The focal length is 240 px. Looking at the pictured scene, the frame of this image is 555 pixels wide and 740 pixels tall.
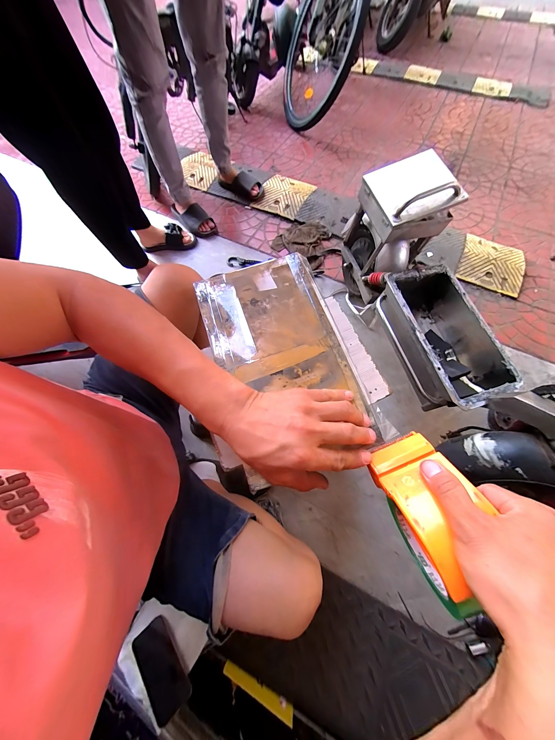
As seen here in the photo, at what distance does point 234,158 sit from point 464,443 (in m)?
1.76

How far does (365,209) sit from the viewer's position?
69.2 centimetres

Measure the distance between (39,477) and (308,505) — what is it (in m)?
0.71

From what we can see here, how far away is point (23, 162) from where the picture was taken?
4.158 ft

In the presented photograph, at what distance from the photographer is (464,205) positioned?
4.019 feet

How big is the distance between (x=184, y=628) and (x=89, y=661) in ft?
1.94

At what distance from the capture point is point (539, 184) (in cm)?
133.1

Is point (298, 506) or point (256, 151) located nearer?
point (298, 506)

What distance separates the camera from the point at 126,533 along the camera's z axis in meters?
0.28

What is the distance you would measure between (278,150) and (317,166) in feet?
0.83

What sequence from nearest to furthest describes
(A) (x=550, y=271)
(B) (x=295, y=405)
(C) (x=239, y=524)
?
(B) (x=295, y=405), (C) (x=239, y=524), (A) (x=550, y=271)

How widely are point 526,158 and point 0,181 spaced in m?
2.37

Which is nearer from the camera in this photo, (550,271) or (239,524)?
(239,524)

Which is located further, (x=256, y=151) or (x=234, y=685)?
(x=256, y=151)

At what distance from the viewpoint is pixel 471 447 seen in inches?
21.04

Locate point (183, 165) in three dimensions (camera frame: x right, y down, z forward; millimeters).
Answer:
(-484, -1055, 1243)

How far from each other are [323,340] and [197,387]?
0.608 ft

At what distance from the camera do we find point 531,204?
1249 mm

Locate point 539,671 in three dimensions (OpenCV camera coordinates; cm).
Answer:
(15.0, 17.3, 13.8)

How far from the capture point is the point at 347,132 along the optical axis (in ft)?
5.03

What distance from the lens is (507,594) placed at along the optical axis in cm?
16.1

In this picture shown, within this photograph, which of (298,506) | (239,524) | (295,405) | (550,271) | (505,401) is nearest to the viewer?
(295,405)

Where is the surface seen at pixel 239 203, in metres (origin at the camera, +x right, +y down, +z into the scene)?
(-0.187, -0.817, 1.182)
